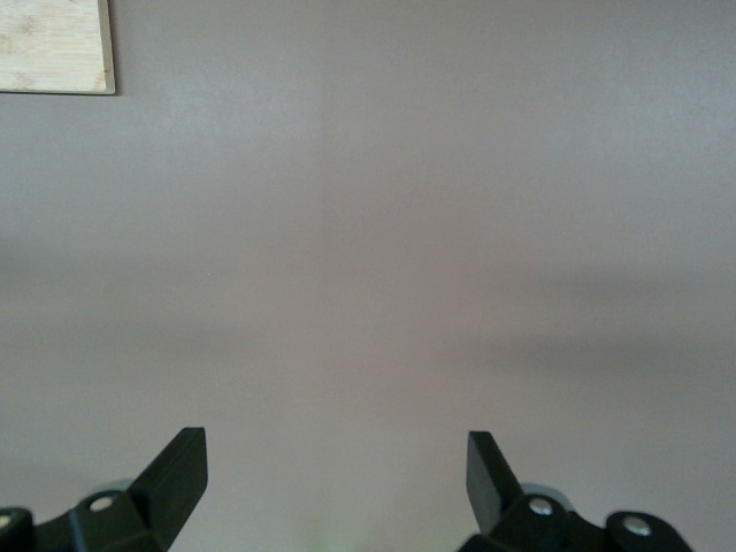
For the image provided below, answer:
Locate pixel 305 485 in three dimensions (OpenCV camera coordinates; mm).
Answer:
(-90, 285, 606)

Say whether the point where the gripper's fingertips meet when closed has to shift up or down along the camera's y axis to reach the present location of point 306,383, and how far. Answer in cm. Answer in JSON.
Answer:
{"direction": "down", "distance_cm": 7.5}

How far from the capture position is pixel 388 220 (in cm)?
51.1

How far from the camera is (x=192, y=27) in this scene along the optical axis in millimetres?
478

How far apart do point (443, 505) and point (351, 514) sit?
0.127m

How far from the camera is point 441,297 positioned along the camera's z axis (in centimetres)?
52.7

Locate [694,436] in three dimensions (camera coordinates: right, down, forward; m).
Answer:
(0.398, 0.195, 0.543)

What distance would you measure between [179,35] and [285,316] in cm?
33.7

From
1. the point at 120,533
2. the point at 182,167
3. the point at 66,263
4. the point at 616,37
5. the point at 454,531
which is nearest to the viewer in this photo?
the point at 120,533

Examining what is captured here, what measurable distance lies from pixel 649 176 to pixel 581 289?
140 mm

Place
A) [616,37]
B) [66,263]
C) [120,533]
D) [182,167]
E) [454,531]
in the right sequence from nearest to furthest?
[120,533], [616,37], [182,167], [66,263], [454,531]

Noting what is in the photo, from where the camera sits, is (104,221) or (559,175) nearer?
(559,175)

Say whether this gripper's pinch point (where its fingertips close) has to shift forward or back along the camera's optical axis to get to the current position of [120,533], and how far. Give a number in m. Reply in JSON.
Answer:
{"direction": "back", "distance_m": 0.068}

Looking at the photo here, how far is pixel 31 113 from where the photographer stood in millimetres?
515

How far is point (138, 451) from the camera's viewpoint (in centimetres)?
61.4

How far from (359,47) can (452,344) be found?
351 millimetres

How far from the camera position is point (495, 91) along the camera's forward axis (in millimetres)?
469

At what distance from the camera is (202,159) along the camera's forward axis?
0.511 metres

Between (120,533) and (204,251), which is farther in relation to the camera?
(204,251)

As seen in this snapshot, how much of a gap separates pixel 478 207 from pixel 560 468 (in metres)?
0.353

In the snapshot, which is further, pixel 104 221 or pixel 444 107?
pixel 104 221

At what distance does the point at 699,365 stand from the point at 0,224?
2.850 ft

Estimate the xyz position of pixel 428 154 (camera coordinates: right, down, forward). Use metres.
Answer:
(0.063, -0.136, 0.490)

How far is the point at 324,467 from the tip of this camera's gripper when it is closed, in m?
0.477

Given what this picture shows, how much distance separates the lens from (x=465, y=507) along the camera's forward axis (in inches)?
23.37

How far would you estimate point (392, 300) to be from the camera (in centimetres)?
53.3

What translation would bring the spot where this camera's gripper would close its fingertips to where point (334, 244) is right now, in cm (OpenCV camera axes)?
(-3.2, -9.9, 35.9)
